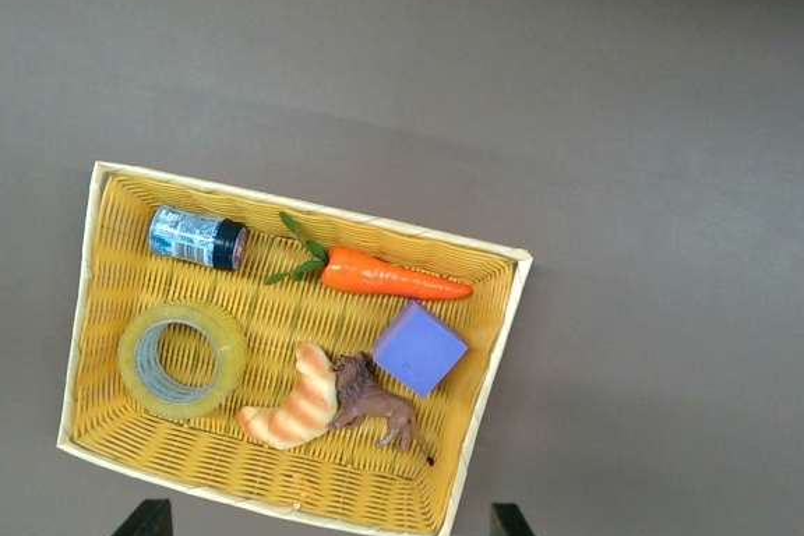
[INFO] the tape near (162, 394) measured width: 0.117 m
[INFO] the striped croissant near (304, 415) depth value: 0.524 m
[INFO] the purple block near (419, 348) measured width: 0.070 m
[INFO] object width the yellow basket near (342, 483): 0.382 m
